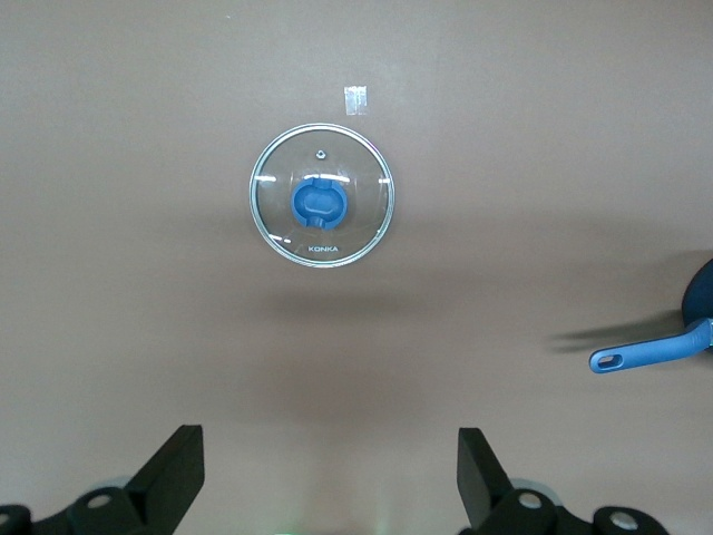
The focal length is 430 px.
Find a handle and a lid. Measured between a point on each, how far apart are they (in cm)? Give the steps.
Handle: pixel (613, 359), depth ≈ 48.4 cm
Lid: pixel (320, 181), depth ≈ 50.5 cm
Difference in the image plane ≈ 39.1 cm
Depth difference = 50.5 - 48.4 = 2.1 cm
Total distance = sqrt(difference in the image plane^2 + depth difference^2) = sqrt(39.1^2 + 2.1^2) = 39.2 cm
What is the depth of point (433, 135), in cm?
50.1
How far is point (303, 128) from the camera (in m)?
0.493
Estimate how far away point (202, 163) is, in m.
0.502
